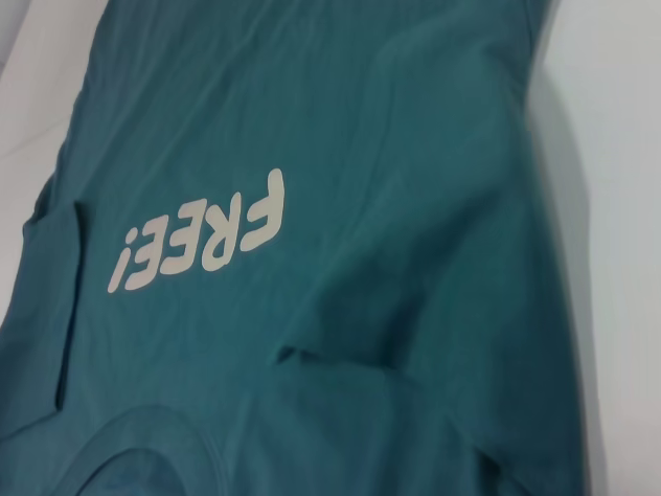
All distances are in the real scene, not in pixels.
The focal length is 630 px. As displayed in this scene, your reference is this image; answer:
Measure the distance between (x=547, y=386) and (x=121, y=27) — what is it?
0.600 m

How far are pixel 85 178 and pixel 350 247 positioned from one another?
384 mm

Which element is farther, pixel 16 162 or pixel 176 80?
pixel 16 162

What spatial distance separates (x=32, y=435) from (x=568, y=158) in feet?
1.303

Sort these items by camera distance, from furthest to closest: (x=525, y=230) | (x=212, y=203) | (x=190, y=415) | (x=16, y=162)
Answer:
1. (x=16, y=162)
2. (x=212, y=203)
3. (x=190, y=415)
4. (x=525, y=230)

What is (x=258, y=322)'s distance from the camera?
334mm

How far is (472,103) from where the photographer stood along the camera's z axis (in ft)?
0.916

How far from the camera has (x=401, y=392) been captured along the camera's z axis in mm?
252

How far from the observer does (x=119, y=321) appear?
43.4 centimetres

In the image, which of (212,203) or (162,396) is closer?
(162,396)

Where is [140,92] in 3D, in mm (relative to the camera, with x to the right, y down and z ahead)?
(-167, -137, 565)

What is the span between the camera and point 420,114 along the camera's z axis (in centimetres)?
30.5

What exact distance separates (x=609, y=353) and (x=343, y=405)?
109 mm

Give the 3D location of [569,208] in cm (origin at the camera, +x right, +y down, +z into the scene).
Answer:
(9.3, -1.5, 24.8)

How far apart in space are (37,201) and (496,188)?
1.643 feet

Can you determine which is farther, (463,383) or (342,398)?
(342,398)

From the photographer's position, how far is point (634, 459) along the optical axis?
20.1 cm

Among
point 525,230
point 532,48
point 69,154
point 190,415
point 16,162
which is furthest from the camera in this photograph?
point 16,162

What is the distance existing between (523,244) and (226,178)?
8.99 inches

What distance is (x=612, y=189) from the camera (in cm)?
24.0

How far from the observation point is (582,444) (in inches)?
8.38

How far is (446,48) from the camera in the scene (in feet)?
1.016

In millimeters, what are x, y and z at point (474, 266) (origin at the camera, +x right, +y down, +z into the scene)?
(56, 7, 246)
